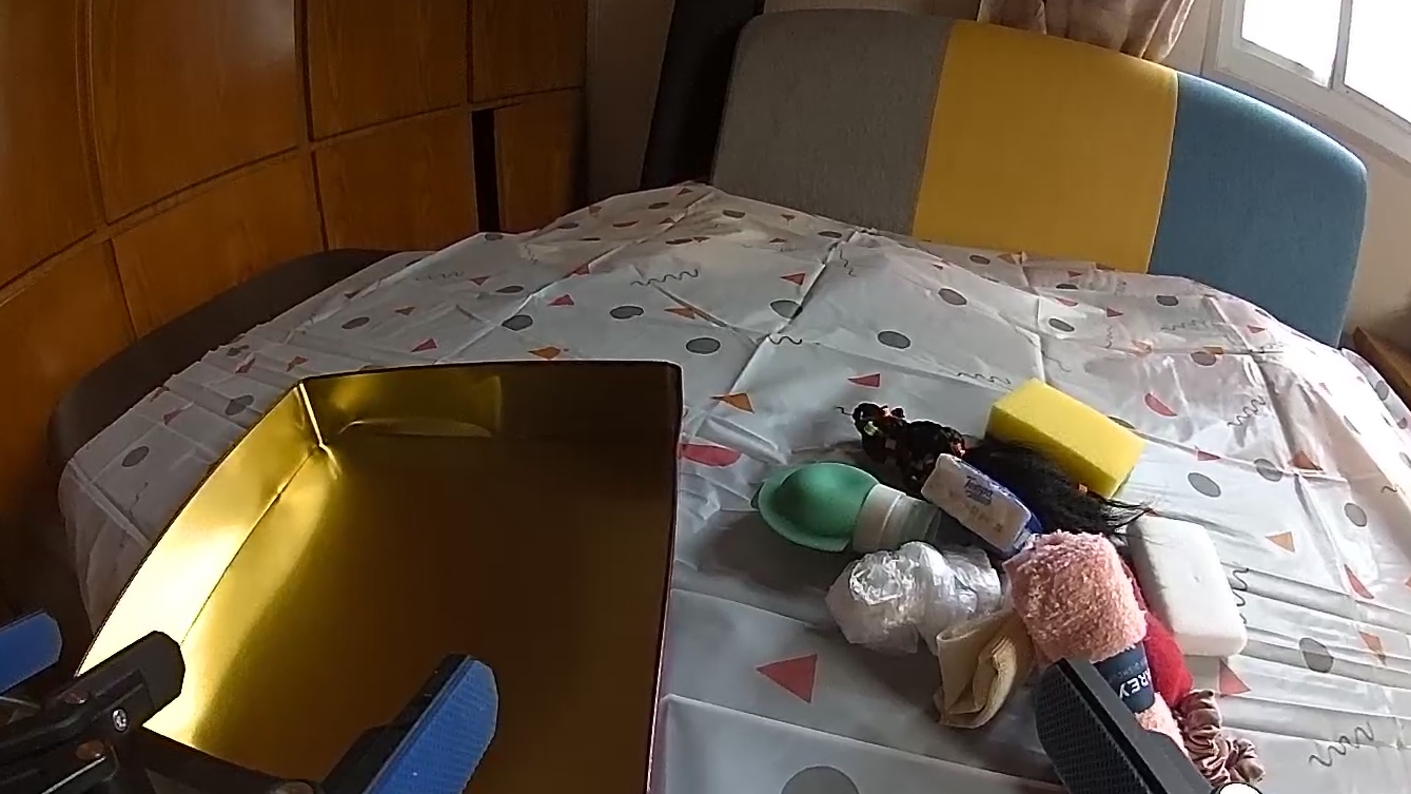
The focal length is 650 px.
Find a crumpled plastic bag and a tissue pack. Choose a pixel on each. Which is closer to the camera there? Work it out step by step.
Crumpled plastic bag: pixel (907, 593), depth ≈ 26.3 cm
Tissue pack: pixel (981, 503), depth ≈ 29.1 cm
Depths: 26.3 < 29.1
Closer: crumpled plastic bag
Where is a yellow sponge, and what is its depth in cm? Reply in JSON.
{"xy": [1062, 434], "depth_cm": 39.8}
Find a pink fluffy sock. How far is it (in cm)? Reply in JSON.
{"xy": [1073, 595], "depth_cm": 22.6}
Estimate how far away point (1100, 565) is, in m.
0.23
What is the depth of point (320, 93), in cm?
74.6
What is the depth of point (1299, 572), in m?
0.34
